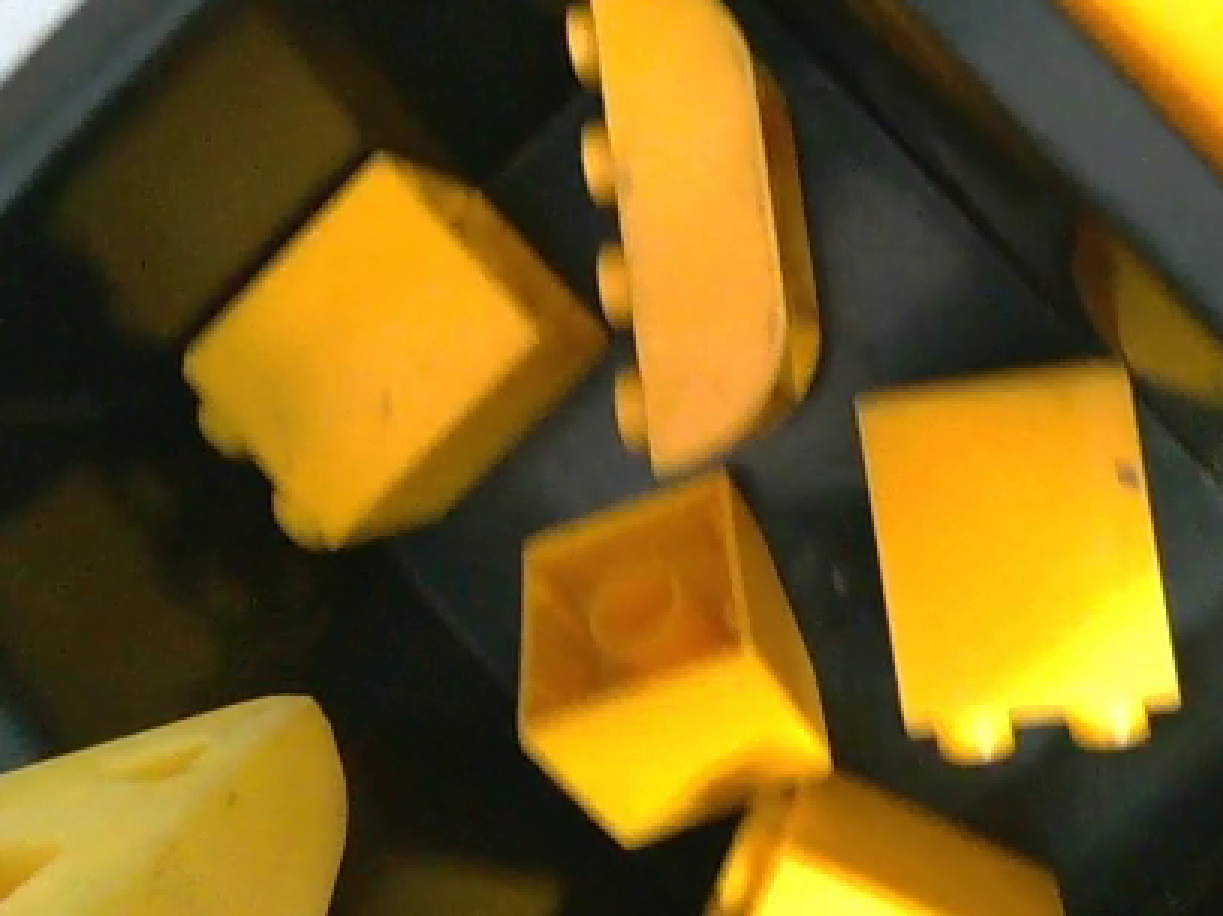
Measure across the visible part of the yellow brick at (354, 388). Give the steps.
Actual span ≈ 4.5 cm
Endpoints: (268, 475), (511, 232)
Apparent span = sqrt((511 - 268)^2 + (475 - 232)^2) = 344 px
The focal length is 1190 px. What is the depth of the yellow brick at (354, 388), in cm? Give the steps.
Depth = focal length * actual span / apparent span = 1190 * 4.5 / 344 = 15.6 cm
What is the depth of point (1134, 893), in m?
0.164
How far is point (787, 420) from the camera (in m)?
0.173
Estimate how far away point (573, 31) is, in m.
0.150
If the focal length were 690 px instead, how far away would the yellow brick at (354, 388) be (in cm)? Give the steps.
Depth = focal length * actual span / apparent span = 690 * 4.5 / 344 = 9.0 cm
